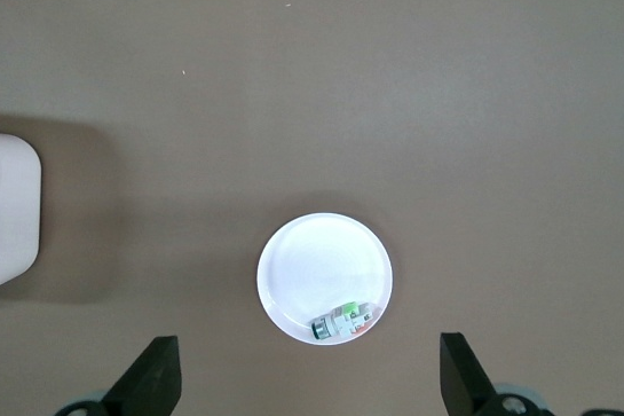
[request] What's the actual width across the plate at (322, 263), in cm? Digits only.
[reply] 18.4
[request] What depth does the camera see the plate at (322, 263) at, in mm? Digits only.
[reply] 615
